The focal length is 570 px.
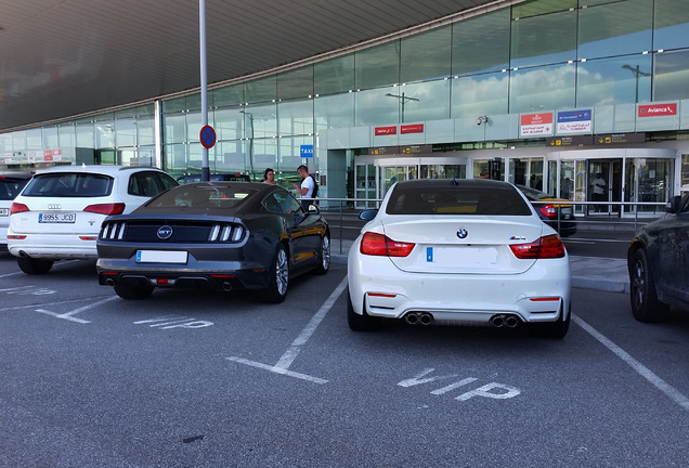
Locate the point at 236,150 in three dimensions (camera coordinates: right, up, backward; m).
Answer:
(-6.32, 4.92, -33.56)

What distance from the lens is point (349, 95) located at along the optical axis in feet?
93.3

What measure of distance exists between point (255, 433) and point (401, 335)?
236 centimetres

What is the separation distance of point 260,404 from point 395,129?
23648 mm

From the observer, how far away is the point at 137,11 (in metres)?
20.2

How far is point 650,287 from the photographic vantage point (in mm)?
5703

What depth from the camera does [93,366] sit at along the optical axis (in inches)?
167

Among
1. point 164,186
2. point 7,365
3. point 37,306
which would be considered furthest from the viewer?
point 164,186

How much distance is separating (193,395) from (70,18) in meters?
21.4

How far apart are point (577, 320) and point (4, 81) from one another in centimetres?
3544

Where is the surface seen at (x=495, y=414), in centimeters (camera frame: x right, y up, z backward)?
(90, -107, -339)

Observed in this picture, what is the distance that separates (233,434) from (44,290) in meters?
5.42

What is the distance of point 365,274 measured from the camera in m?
4.61

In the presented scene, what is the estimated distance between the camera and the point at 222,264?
5.81 metres

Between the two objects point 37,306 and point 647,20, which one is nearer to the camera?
point 37,306

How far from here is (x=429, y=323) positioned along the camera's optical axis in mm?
4520

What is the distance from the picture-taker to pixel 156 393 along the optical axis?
3.68 metres

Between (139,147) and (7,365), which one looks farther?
(139,147)

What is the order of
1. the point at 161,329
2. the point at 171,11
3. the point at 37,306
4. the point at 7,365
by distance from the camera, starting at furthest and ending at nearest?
the point at 171,11, the point at 37,306, the point at 161,329, the point at 7,365

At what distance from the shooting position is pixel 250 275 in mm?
5988

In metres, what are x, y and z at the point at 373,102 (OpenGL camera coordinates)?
(1.38, 6.32, -27.50)

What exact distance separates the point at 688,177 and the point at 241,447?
22310mm
